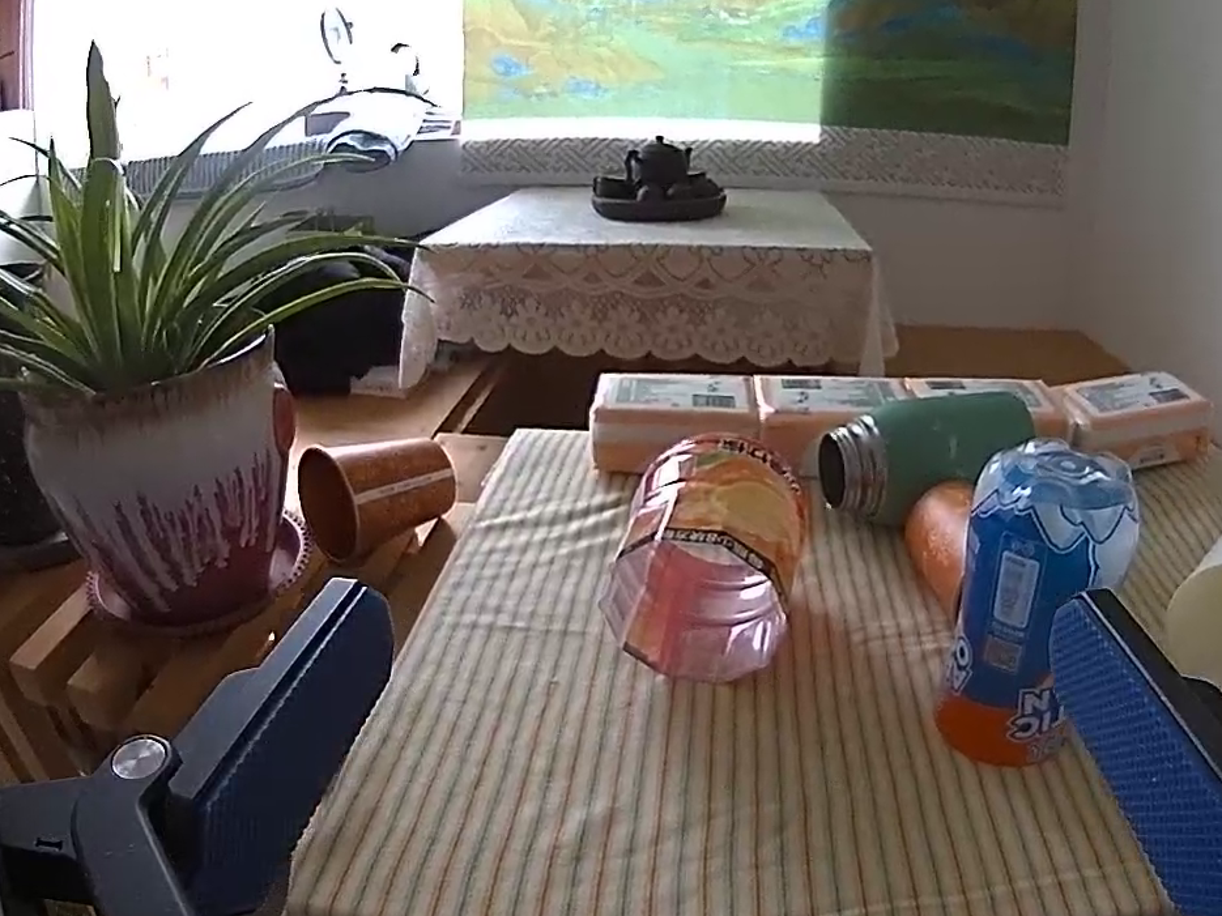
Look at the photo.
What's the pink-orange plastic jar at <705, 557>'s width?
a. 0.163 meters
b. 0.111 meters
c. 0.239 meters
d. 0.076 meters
d

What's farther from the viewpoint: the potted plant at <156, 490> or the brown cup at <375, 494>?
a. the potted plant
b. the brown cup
b

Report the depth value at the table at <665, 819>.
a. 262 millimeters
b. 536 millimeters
a

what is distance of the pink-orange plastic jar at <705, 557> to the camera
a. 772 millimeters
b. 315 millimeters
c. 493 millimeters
b

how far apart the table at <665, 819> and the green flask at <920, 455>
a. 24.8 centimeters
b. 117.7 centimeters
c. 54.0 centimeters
a

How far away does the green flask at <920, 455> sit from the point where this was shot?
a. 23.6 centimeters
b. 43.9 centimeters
b

